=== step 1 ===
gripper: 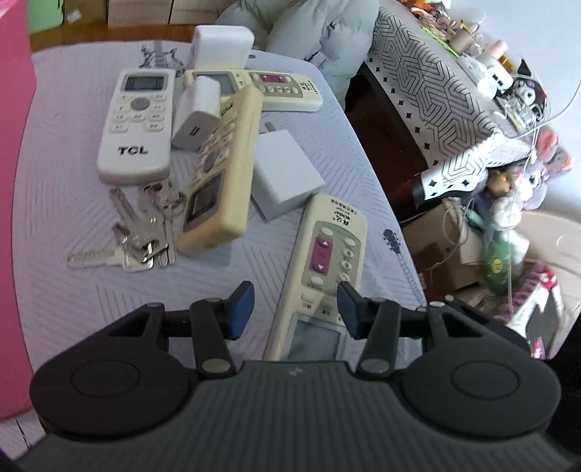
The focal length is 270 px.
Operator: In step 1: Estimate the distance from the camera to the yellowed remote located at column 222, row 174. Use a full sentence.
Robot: The depth at the yellowed remote located at column 222, row 174 is 144 mm.
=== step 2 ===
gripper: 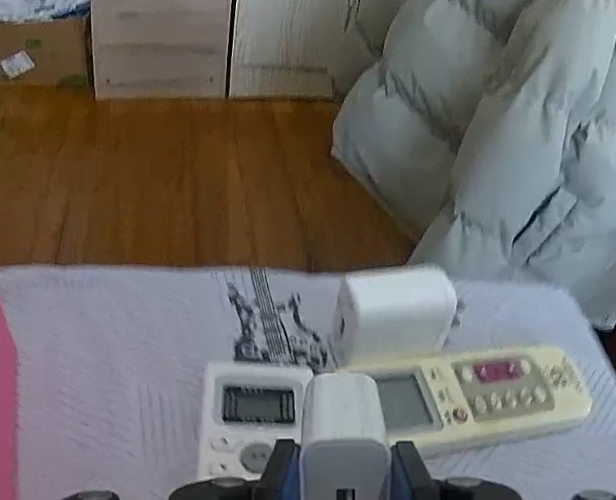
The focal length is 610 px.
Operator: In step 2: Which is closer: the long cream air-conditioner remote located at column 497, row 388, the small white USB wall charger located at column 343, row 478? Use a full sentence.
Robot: Comparing how far the long cream air-conditioner remote located at column 497, row 388 and the small white USB wall charger located at column 343, row 478 are from the camera, the nearer is the small white USB wall charger.
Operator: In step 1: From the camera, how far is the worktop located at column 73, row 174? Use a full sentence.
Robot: The depth of the worktop located at column 73, row 174 is 147 mm.
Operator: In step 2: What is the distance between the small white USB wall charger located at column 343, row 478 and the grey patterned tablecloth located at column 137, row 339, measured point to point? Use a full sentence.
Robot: Measured point to point, the small white USB wall charger located at column 343, row 478 and the grey patterned tablecloth located at column 137, row 339 are 219 mm apart.
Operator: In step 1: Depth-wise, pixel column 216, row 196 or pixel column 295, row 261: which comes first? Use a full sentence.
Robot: From the camera's viewpoint, the closer of pixel column 216, row 196 and pixel column 295, row 261 is pixel column 216, row 196.
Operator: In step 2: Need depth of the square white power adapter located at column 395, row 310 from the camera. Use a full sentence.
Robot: Looking through the camera, the square white power adapter located at column 395, row 310 is about 296 mm away.
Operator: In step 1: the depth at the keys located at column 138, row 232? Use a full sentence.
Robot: Seen from the camera, the keys located at column 138, row 232 lie at a depth of 153 mm.
